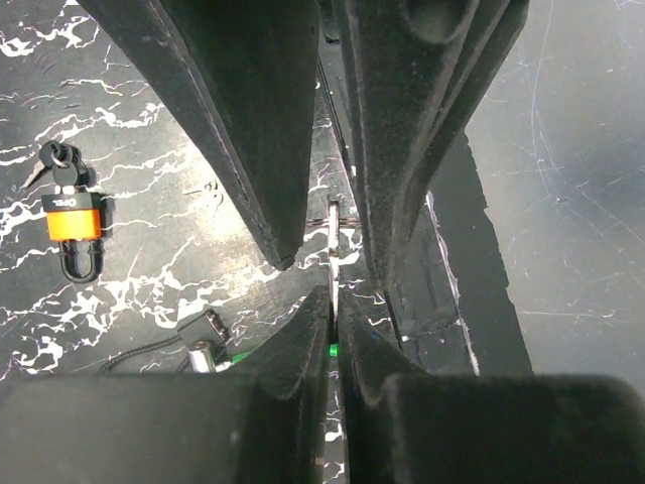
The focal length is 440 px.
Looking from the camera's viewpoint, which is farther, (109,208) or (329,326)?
(109,208)

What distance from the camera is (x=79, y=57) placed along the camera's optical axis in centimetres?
41.5

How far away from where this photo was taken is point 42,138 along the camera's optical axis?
0.42m

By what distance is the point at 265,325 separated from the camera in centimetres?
42.1

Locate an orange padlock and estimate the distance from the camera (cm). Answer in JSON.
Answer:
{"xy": [74, 217], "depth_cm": 39.6}

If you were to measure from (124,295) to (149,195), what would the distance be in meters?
0.10

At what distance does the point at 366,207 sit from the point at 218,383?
0.210 feet

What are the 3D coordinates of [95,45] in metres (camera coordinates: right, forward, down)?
(-0.213, 0.416, -0.184)

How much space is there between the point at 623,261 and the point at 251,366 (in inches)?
18.46

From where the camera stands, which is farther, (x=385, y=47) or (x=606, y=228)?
(x=606, y=228)

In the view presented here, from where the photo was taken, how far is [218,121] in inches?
3.43

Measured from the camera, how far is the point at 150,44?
0.08 metres

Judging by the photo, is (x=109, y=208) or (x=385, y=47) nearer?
(x=385, y=47)

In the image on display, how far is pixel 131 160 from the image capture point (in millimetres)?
417

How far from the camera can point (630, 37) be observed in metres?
0.42

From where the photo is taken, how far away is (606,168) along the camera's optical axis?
0.42m

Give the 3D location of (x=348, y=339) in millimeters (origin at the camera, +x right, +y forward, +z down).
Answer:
(6, 97, 22)

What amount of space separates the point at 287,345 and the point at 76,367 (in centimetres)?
40.9

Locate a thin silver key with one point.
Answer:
(334,237)
